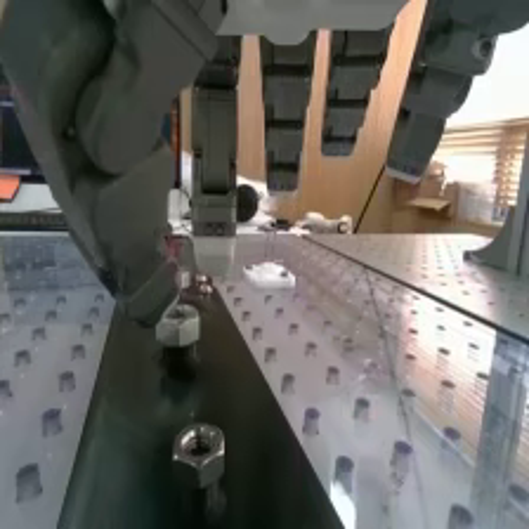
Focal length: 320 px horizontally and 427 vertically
1. Camera distance of the larger nut at [199, 449] (centimeters)? No need to be exact.
Roughly 9 cm.
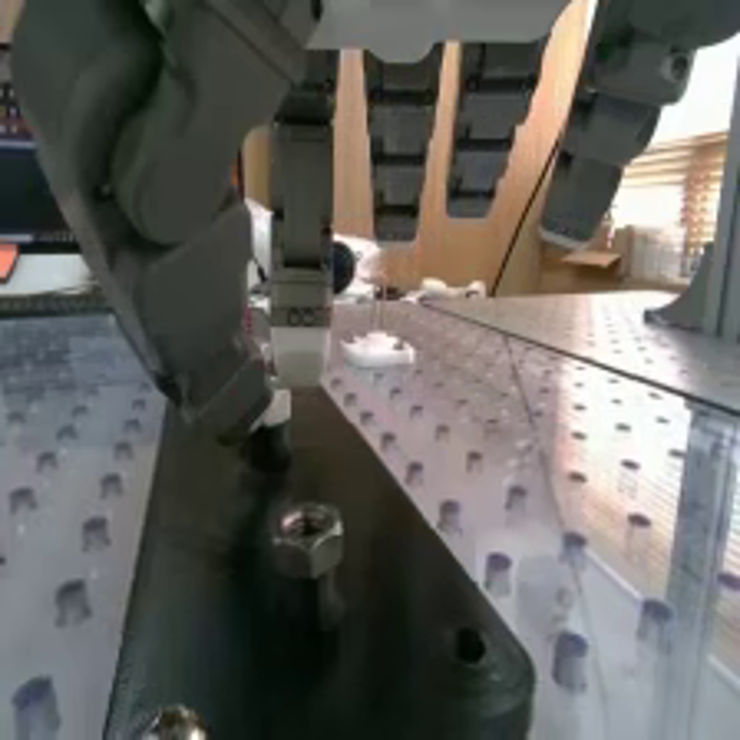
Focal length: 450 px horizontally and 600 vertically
2. Camera distance of the larger nut at [312, 546] (centimeters)? No need to be exact.
Roughly 8 cm.
